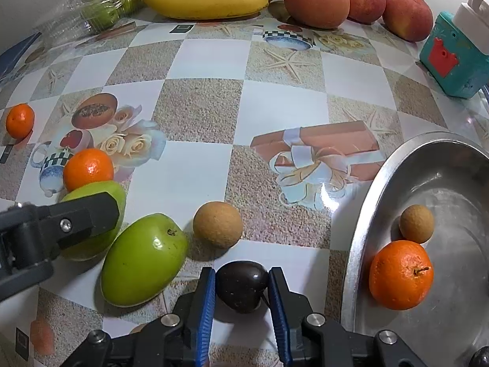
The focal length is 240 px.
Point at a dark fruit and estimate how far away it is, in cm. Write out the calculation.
Position in the image: (241, 282)
Edge pixels: (216, 274), (262, 293)
Span in the image = √((262 - 216)² + (293 - 274)²) = 50 px
Actual span ≈ 2.5 cm
Depth = focal length · actual span / span in the image = 240 · 2.5 / 50 = 12.0 cm
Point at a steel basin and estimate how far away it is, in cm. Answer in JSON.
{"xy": [439, 171], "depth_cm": 13.6}
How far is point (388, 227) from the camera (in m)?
0.13
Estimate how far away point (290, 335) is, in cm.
7.2
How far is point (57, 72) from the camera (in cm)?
20.0
